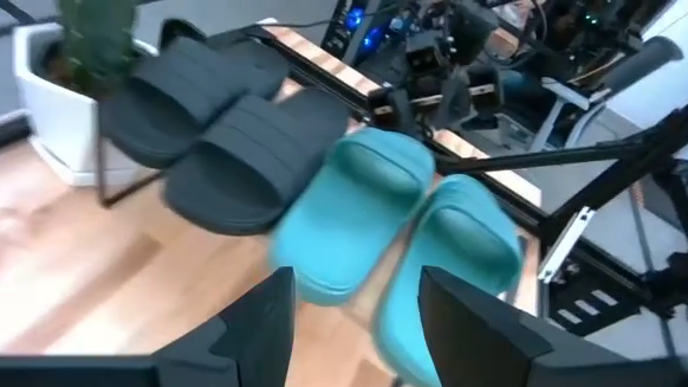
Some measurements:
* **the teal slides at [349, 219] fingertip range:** 232 millimeters
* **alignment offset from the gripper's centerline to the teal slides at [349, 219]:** right 12 millimeters, then down 63 millimeters
